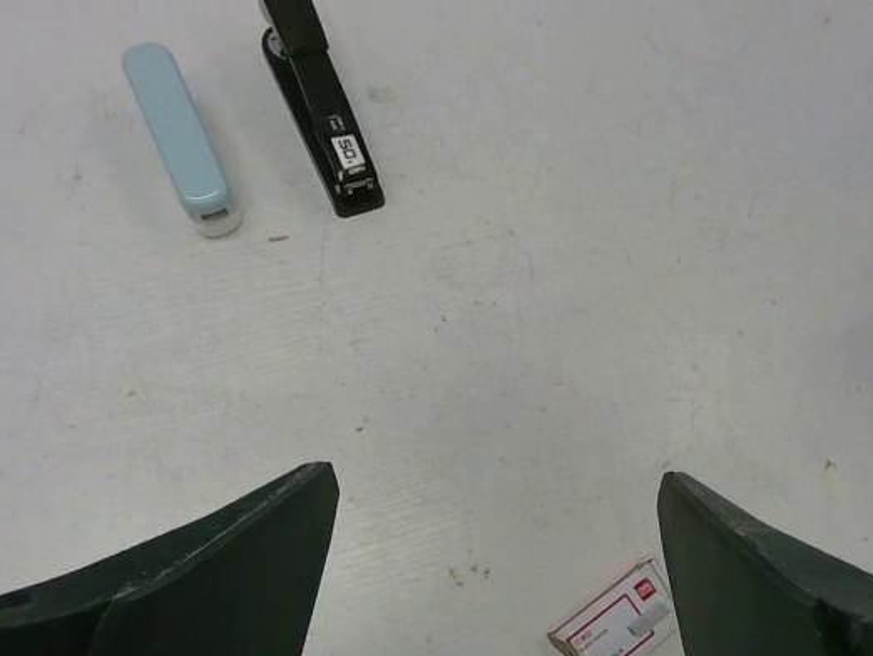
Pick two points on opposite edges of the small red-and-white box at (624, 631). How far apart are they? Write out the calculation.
True span ≈ 4.0 cm
Endpoints: (597, 596), (643, 655)
Apparent span = √((643 - 597)² + (655 - 596)²) = 75 px
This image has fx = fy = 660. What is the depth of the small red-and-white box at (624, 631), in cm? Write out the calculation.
Depth = focal length × true span / apparent span = 660 × 4.0 / 75 = 35.2 cm
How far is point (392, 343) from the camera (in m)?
0.393
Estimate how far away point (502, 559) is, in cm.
36.5
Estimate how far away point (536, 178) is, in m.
0.445
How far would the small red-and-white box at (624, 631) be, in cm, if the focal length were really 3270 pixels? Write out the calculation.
Depth = focal length × true span / apparent span = 3270 × 4.0 / 75 = 174.4 cm
